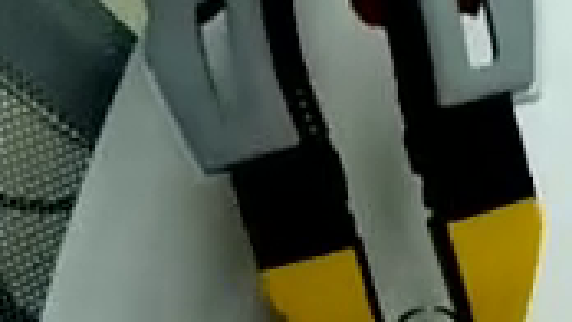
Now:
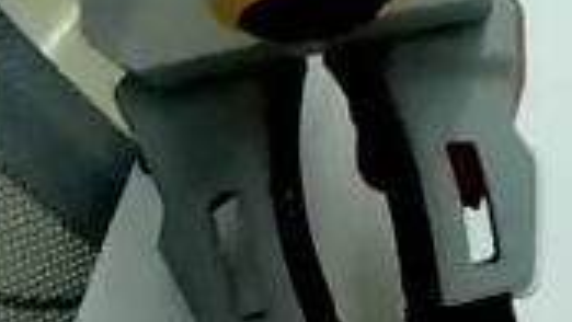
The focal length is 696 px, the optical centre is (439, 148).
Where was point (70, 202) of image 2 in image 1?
[67, 94]
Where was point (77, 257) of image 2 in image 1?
[75, 153]
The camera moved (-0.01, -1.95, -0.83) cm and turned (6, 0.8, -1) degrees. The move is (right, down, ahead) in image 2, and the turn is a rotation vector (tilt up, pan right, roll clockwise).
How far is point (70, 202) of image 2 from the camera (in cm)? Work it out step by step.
In image 1: (67, 94)
Lens distortion: too large to triangulate
Depth by eye ≈ 24.5 cm
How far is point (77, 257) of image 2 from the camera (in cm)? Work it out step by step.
In image 1: (75, 153)
Lens distortion: too large to triangulate
Depth by eye ≈ 25.3 cm
